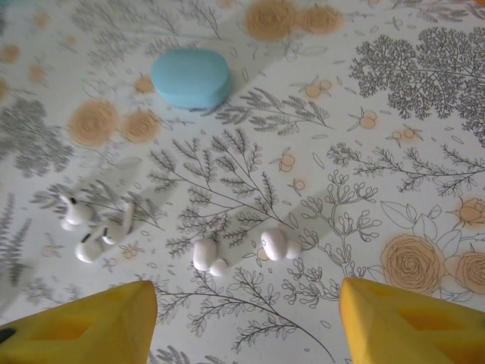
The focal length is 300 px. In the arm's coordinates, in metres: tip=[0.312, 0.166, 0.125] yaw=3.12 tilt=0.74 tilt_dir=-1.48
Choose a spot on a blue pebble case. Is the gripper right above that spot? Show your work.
Blue pebble case: at (191, 78)
Going straight down, the gripper lands at: (263, 282)
Gap right in the image ≈ -0.046 m
Gap up in the image ≈ 0.142 m
Image right, in the arm's axes = (cos(yaw), sin(yaw)) = (cos(3.12), sin(3.12)) = (-1.000, 0.022)
Image up, in the arm's axes = (-sin(yaw), cos(yaw)) = (-0.022, -1.000)
Move = gap right × image right + gap up × image up = -0.046 × (-1.000, 0.022) + 0.142 × (-0.022, -1.000) = (0.043, -0.143) m
New position = tip + move = (0.312, 0.166) + (0.043, -0.143) = (0.355, 0.023) m
Distance to move = √(0.043² + (-0.143)²) = 0.149 m
Lined up (within 0.02 m)? 0.149 ≥ 0.02, so no
